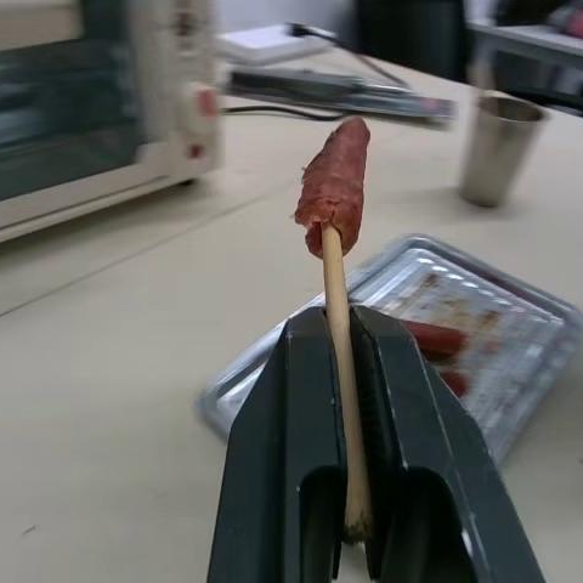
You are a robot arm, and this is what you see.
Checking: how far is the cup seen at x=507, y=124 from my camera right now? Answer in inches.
16.1 inches

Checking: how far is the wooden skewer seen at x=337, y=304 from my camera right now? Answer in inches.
3.8 inches

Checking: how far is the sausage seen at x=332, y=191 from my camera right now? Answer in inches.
5.0 inches

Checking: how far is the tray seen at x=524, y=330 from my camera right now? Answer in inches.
12.6 inches

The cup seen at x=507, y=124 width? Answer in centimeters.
5.0 centimeters

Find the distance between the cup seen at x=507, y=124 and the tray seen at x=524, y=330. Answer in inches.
7.7 inches

